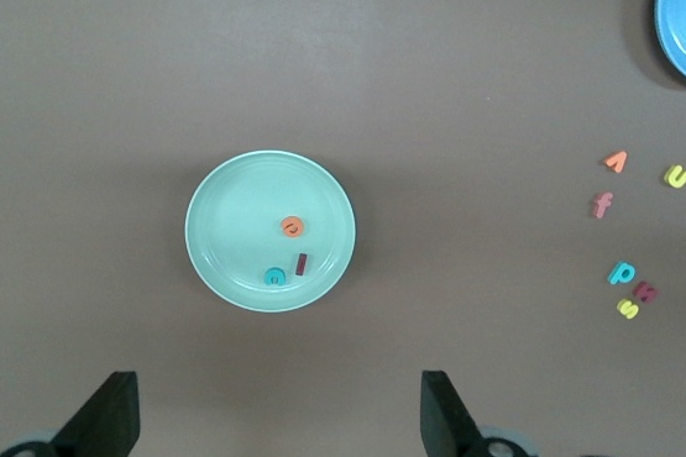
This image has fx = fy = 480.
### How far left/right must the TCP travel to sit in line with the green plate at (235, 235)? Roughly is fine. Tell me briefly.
Roughly 82 millimetres to the left for the green plate.

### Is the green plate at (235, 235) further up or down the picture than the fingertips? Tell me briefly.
In the picture, the green plate at (235, 235) appears further up.

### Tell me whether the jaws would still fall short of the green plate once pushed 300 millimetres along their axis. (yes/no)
Yes

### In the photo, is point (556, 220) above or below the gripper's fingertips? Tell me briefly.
Point (556, 220) appears above the gripper's fingertips in the photo.

